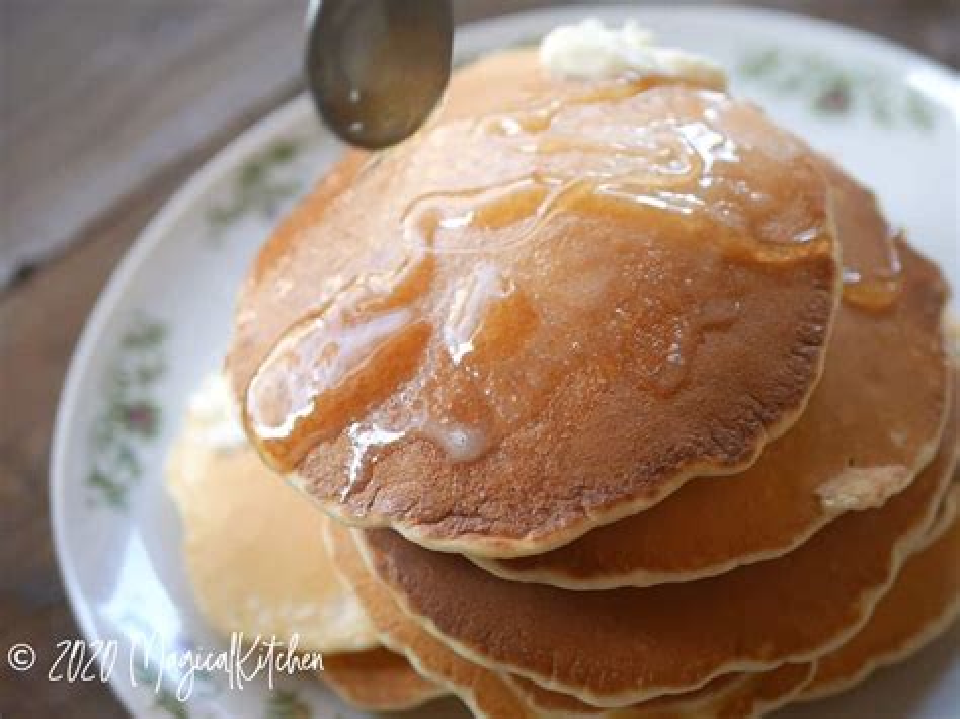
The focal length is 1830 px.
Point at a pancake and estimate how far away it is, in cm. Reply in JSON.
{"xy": [539, 312], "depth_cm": 30.8}
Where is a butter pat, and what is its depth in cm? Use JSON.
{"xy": [622, 55], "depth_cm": 34.5}
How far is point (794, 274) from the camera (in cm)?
31.2
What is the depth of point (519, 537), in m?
0.296
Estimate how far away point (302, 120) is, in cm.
43.4
